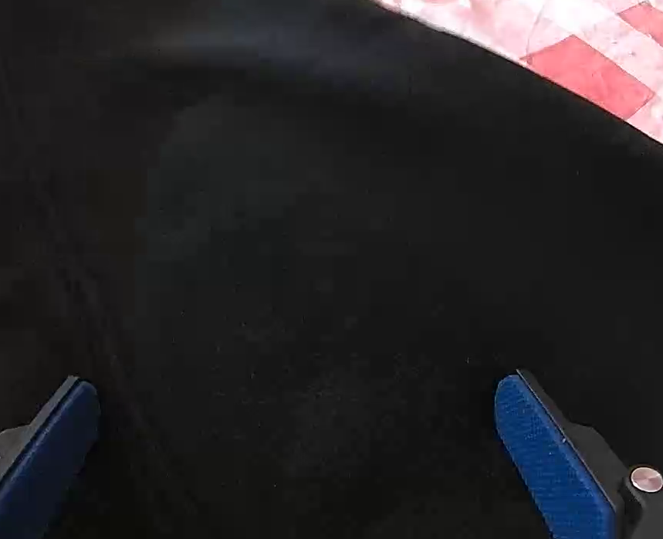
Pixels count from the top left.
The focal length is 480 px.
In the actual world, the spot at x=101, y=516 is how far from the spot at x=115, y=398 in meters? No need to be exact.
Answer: 0.03 meters.
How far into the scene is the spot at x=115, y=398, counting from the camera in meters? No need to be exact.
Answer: 0.11 meters.
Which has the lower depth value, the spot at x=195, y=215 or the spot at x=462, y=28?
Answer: The spot at x=195, y=215.
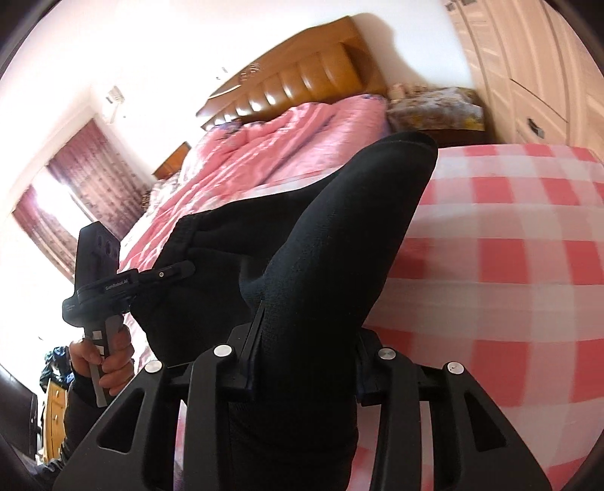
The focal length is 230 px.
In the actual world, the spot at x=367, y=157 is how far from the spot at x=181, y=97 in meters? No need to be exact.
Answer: 2.79 meters.
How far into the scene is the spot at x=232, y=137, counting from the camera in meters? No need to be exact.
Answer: 1.43 meters.
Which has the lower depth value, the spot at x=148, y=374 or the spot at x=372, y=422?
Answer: The spot at x=148, y=374.
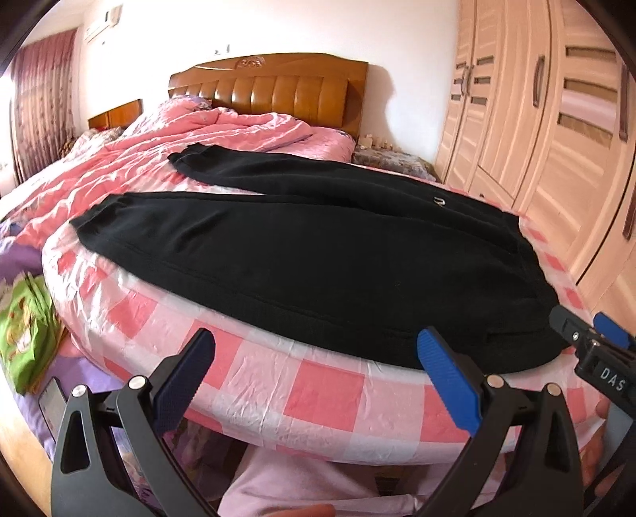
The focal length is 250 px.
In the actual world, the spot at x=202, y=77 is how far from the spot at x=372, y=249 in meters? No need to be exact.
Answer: 2.25 meters.
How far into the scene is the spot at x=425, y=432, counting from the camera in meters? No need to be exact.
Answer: 0.15 meters.
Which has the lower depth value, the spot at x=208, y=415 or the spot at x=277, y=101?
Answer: The spot at x=208, y=415.
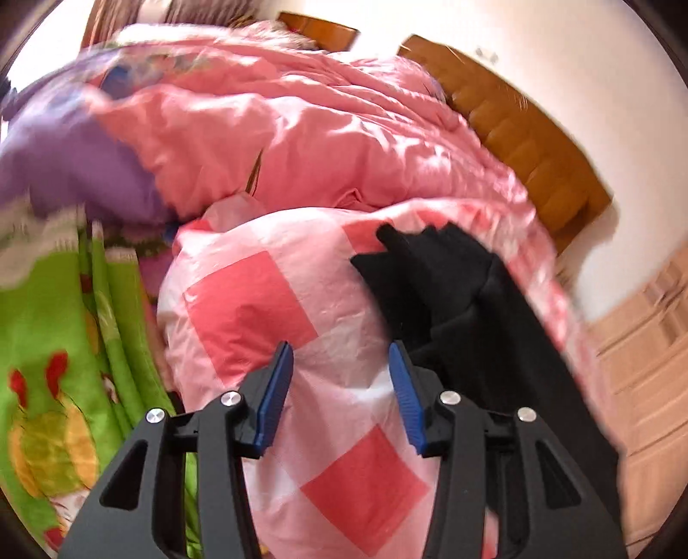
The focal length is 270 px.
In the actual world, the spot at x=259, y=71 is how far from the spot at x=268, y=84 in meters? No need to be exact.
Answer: 0.05 meters.
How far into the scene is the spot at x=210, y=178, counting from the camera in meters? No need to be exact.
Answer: 0.24 meters.
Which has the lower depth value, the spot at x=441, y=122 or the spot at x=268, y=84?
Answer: The spot at x=268, y=84.
